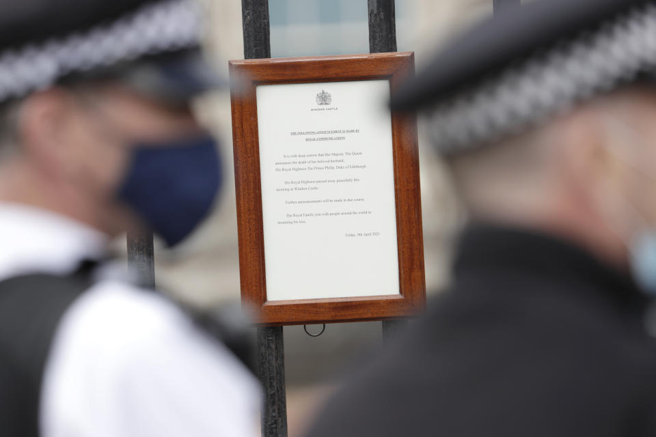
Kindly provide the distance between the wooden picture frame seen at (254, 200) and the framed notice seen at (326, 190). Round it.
0.1 m

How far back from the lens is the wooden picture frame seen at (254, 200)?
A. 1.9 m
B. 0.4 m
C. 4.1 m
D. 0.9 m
A. 1.9 m

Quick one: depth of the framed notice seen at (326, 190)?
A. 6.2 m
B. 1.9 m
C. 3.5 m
B. 1.9 m

